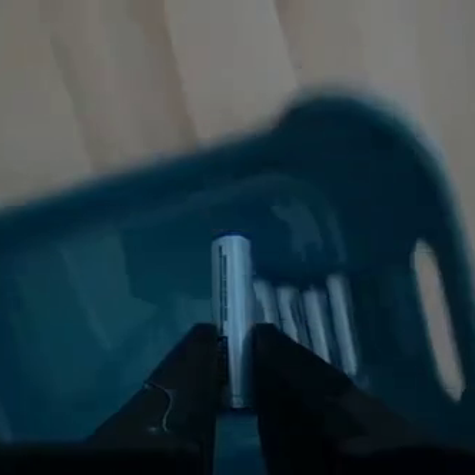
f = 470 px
Query: The gripper must shift which way to line up with the blue bin near x=86, y=286, left or right?
Result: Relative to the end effector, the blue bin near x=86, y=286 falls on the left.
Query: Going 20 cm along the direction the fingers point: short of the blue bin near x=86, y=286 still? Reply YES or NO.
Result: NO
